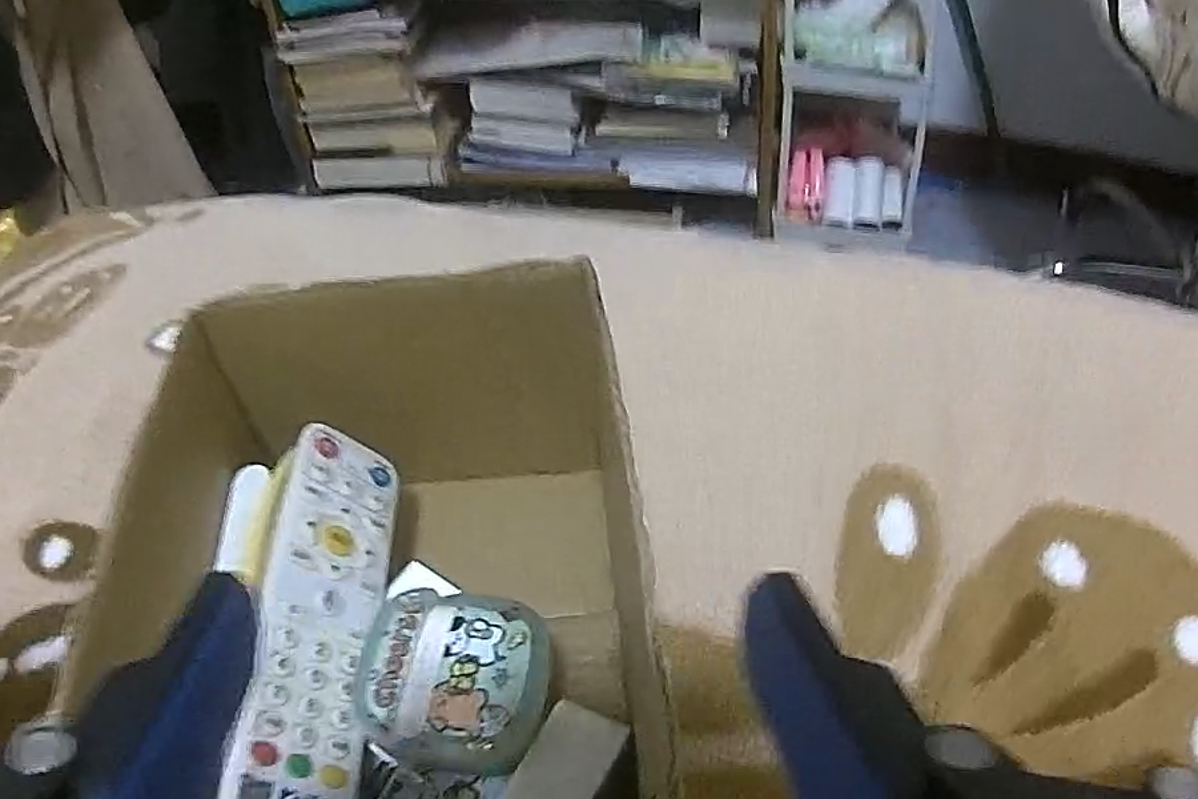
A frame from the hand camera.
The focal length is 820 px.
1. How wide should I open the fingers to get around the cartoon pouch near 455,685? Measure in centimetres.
5.4
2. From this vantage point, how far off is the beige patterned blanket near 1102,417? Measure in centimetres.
32.2
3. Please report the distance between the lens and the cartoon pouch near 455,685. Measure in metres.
0.223
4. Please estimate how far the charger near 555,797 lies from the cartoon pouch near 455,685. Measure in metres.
0.043
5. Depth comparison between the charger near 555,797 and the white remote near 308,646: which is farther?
white remote
